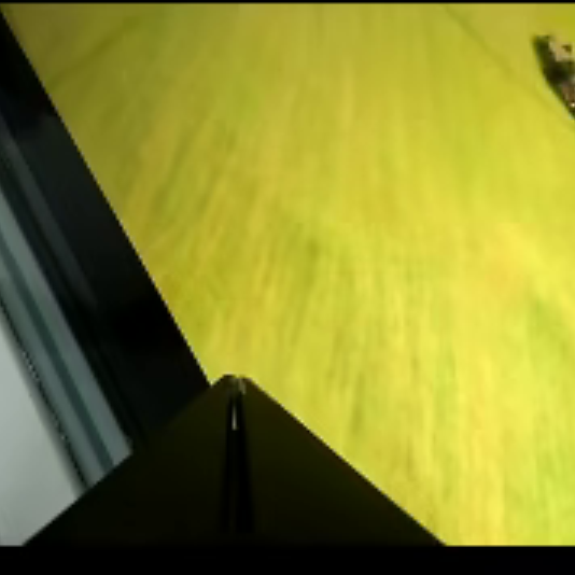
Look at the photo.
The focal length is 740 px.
Q1. How far away does point (x=447, y=159) sit from the point where this was shot? Tell me briefly.
A1. The depth of point (x=447, y=159) is 47.9 cm.

Q2. Less than 70 cm between the lens and point (x=440, y=447)? True or false?
A2. True.

Q3. Between point (x=492, y=460) and point (x=440, y=447), what's the distance? Tell me briefly.
A3. The distance of point (x=492, y=460) from point (x=440, y=447) is about 2.9 cm.

Q4. Report the depth value at point (x=389, y=156). Tell me briefly.
A4. Point (x=389, y=156) appears at a camera distance of 48.9 cm.

Q5. Is point (x=415, y=69) or point (x=492, y=460) the nearer one? Tell me briefly.
A5. Of point (x=492, y=460) and point (x=415, y=69), the one nearer the lens is point (x=492, y=460).

